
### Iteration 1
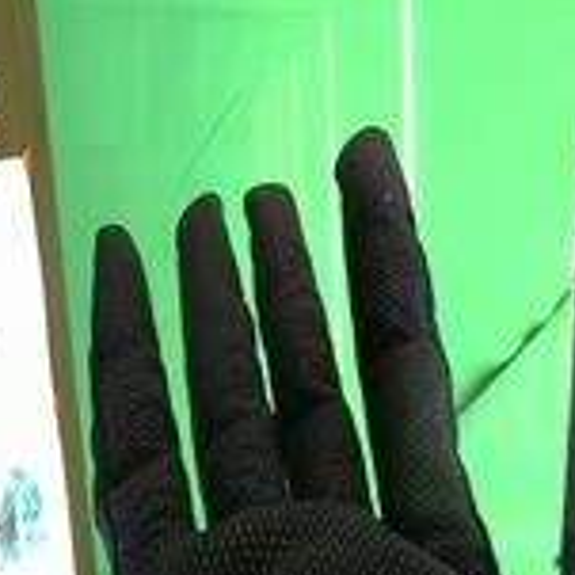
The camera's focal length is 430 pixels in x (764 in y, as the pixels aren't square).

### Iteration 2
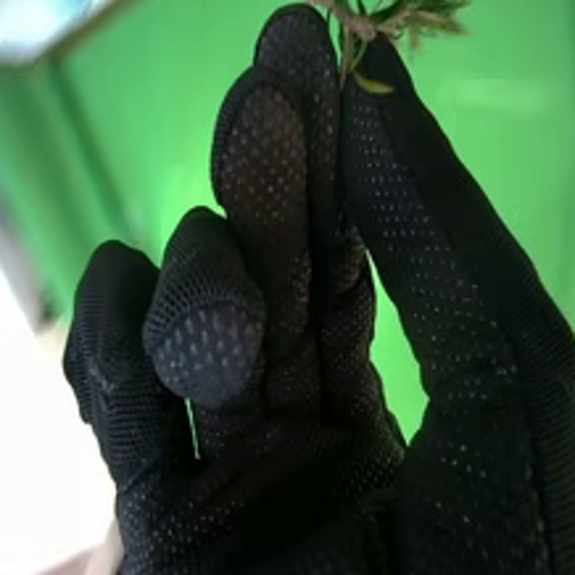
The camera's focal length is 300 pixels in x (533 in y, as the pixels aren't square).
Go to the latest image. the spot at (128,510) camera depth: 8.4cm
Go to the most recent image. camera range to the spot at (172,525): 7.8cm

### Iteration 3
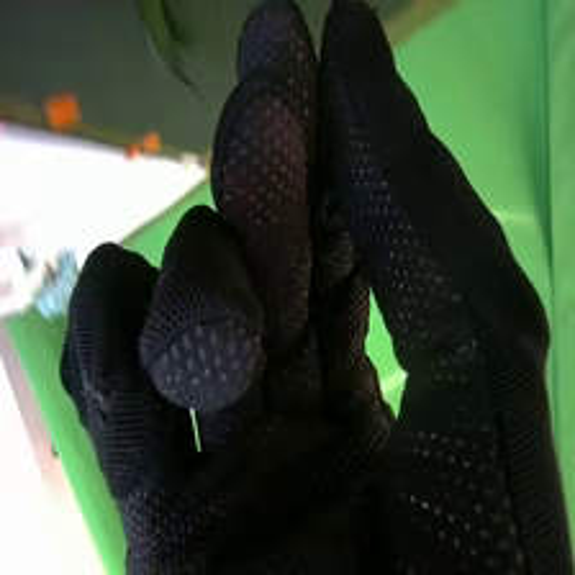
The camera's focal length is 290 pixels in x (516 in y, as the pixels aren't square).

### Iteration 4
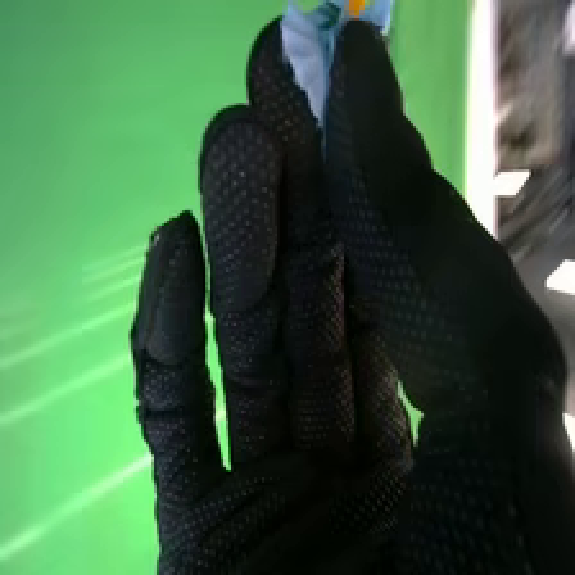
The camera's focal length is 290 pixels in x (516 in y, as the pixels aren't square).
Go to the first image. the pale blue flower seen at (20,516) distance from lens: 42.0cm
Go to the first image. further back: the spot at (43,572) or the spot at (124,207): the spot at (124,207)
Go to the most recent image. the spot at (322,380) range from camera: 9.9cm
